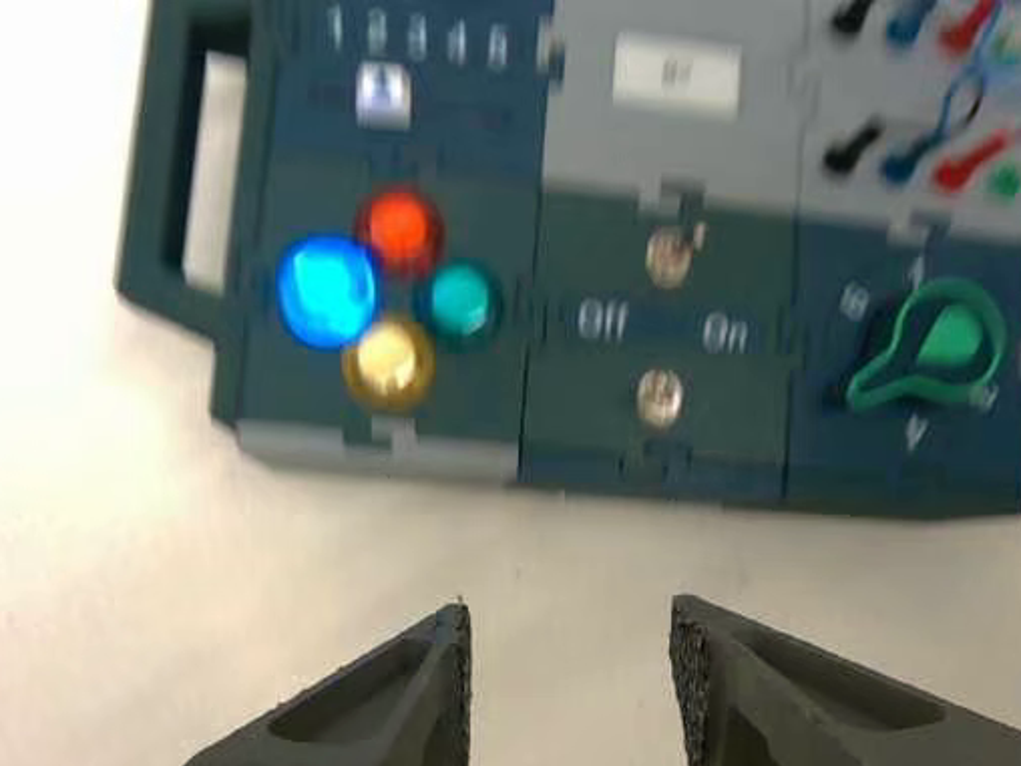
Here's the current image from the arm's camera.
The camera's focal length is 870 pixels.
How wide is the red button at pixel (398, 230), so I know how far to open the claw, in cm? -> around 2.7 cm
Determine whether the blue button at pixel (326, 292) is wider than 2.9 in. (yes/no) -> no
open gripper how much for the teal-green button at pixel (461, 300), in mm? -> around 24 mm
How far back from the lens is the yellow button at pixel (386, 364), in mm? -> around 303 mm
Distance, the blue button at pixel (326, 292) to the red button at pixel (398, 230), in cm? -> around 3.4 cm
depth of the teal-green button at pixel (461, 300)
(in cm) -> around 30.7 cm
